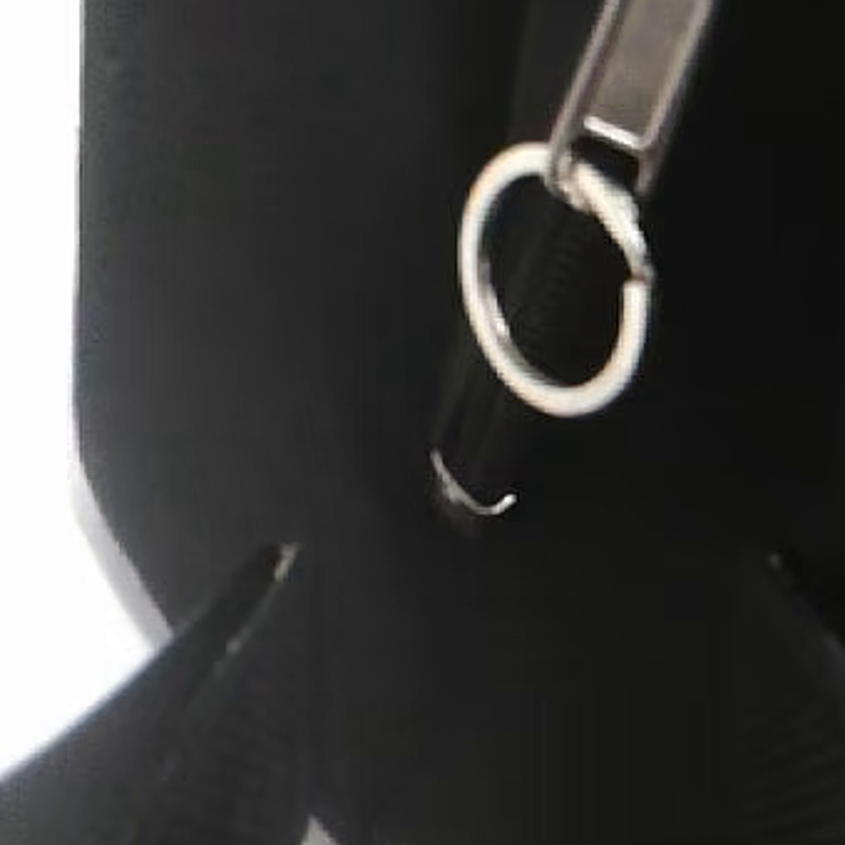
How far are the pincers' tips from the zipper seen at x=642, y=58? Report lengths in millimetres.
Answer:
57
